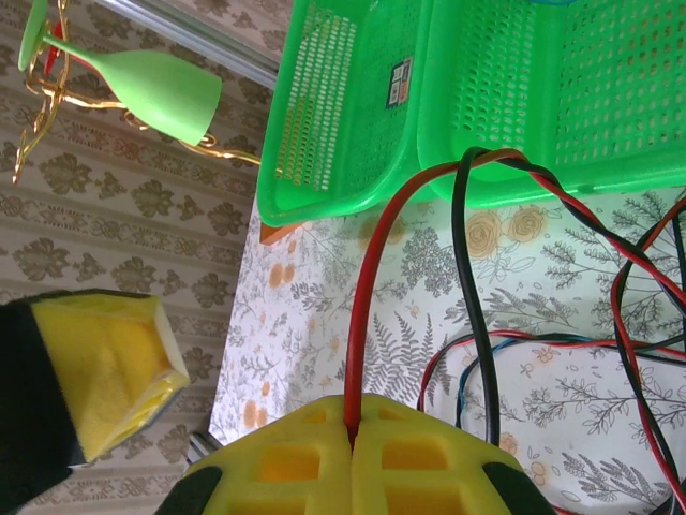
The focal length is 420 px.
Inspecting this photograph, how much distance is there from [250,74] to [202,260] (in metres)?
0.385

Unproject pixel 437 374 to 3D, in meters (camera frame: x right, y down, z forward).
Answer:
(0.077, 0.099, 0.351)

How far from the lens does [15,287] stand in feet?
2.050

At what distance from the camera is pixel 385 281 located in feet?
1.411

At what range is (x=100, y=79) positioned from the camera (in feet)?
2.284

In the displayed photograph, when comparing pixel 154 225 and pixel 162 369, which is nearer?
pixel 162 369

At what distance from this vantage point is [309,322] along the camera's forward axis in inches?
20.84

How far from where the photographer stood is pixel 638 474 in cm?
22.8

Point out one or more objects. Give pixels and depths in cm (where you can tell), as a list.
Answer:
- label (399, 81): 47.7 cm
- black cable (479, 323)
- red cable (359, 311)

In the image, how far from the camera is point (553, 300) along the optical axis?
0.287 metres

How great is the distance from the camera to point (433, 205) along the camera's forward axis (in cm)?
40.0

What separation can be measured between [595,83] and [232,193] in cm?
67.0

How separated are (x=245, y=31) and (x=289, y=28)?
0.295 m

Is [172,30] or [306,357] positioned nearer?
[306,357]

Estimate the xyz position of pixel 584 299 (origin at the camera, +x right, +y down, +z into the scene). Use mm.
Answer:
(155, 28, 270)

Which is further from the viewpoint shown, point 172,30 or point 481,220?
point 172,30

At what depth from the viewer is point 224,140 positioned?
82.3 centimetres

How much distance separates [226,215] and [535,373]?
0.668 meters
